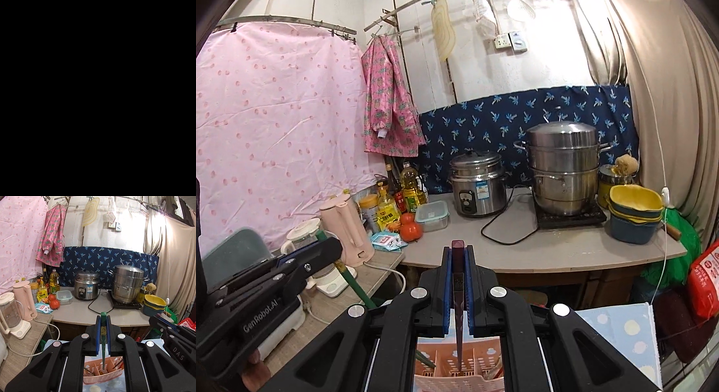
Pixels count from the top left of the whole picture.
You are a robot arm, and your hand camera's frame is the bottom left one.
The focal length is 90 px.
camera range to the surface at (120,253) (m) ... 0.962
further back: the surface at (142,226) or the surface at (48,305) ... surface at (142,226)
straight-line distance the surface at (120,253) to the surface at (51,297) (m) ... 0.859
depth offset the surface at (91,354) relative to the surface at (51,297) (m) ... -0.670
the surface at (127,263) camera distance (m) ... 1.011
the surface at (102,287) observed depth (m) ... 1.184
